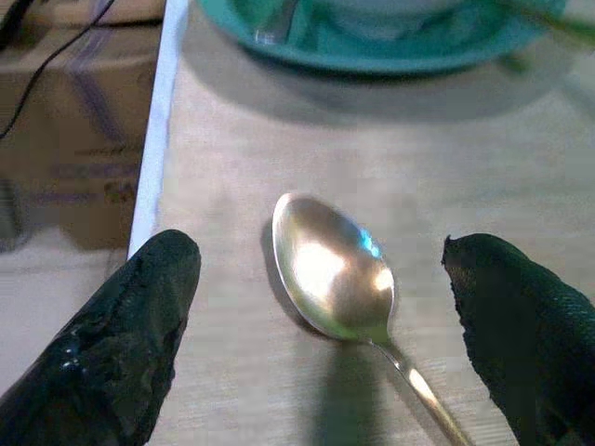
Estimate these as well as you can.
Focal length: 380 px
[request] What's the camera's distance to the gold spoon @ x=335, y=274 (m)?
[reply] Approximately 0.148 metres.
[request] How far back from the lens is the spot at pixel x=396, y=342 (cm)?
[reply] About 13.4 centimetres from the camera.
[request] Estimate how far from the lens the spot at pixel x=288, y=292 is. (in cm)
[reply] It's roughly 14.5 centimetres from the lens.
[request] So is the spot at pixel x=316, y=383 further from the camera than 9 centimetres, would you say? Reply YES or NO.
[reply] YES
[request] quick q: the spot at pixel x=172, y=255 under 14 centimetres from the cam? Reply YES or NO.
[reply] YES
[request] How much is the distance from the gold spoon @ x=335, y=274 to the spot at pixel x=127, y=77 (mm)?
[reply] Close to 520 millimetres.
